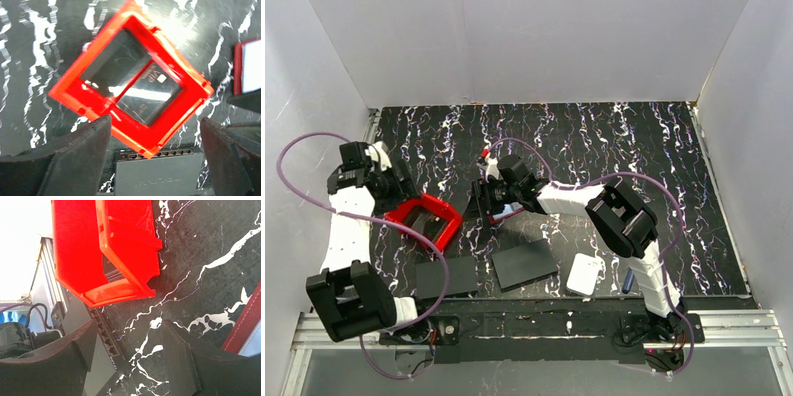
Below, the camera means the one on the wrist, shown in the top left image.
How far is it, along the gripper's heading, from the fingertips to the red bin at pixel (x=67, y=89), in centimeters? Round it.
roughly 4 cm
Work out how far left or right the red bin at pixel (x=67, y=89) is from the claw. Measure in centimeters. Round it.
9 cm to the left
